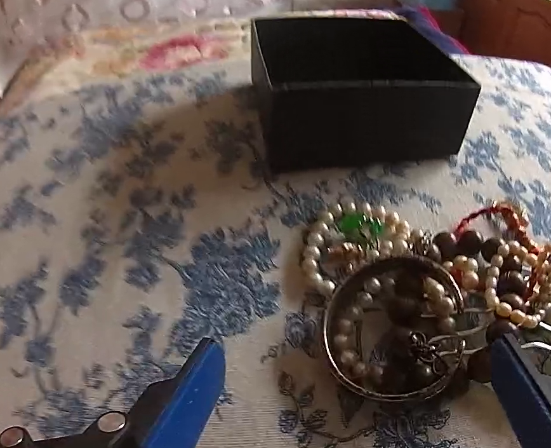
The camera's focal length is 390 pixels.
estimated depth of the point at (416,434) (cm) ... 12.7
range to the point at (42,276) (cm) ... 18.5
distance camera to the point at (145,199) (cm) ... 22.1
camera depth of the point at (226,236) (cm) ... 20.0
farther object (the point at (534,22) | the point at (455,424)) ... point at (534,22)
